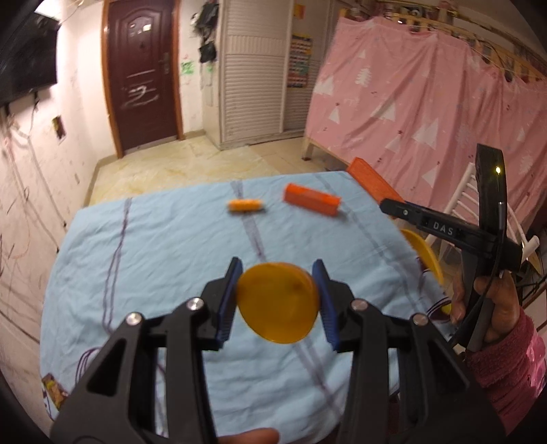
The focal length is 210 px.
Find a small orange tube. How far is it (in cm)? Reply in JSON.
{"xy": [245, 205], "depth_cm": 31.4}
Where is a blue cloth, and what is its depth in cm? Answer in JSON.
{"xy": [154, 246], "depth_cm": 25.0}
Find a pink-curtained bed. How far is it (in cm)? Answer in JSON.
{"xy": [428, 113], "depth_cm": 100.5}
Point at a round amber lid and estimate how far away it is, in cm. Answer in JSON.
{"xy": [279, 303], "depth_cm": 9.5}
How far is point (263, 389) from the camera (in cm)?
14.0
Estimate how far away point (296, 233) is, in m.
0.30
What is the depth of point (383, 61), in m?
1.10
